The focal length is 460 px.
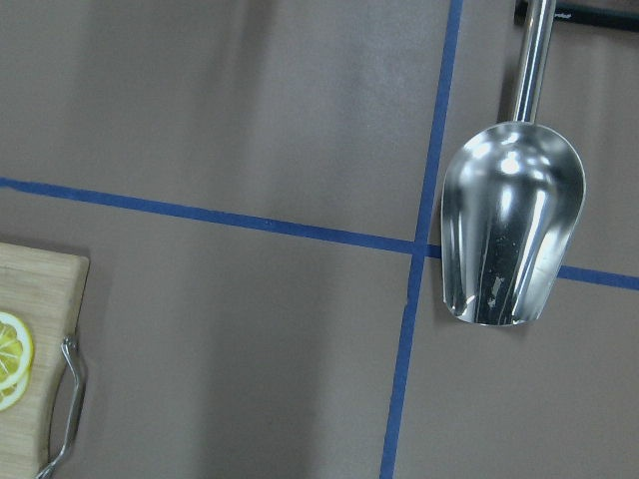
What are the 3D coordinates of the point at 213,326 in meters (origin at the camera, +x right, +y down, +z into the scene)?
(-0.085, 0.070, 0.365)

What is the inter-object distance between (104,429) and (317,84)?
324 millimetres

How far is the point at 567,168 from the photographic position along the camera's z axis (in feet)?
1.044

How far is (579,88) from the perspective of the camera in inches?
14.50

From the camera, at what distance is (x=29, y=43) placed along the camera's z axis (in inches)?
15.66

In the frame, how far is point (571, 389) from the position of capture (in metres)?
0.346

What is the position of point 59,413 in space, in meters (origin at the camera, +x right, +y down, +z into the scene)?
(-0.206, 0.139, 0.363)

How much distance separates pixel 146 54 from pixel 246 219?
0.547 ft

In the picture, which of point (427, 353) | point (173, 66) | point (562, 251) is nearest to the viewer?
point (562, 251)

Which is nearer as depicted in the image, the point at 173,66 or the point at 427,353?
the point at 427,353

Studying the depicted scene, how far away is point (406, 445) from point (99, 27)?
426 millimetres

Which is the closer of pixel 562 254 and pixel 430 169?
pixel 562 254

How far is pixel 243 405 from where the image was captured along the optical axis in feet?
1.174

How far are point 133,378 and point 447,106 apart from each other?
13.07 inches

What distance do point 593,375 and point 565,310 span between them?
0.052m

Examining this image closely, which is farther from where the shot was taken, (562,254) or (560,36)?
(560,36)

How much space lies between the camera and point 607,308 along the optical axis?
351 millimetres

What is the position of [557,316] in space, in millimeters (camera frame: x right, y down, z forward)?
(181, 60, 352)

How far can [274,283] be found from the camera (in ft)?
1.201

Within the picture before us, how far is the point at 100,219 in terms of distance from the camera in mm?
378

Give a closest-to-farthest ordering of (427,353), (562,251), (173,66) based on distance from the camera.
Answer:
(562,251)
(427,353)
(173,66)

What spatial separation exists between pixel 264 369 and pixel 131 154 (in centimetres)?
20.7

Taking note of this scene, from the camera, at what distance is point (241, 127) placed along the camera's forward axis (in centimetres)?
38.0
